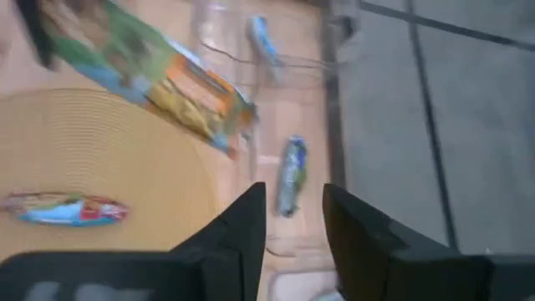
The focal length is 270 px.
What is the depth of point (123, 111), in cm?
37.3
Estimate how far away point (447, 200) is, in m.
1.644
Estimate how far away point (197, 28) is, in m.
0.435
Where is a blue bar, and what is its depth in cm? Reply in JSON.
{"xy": [291, 174], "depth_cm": 40.2}
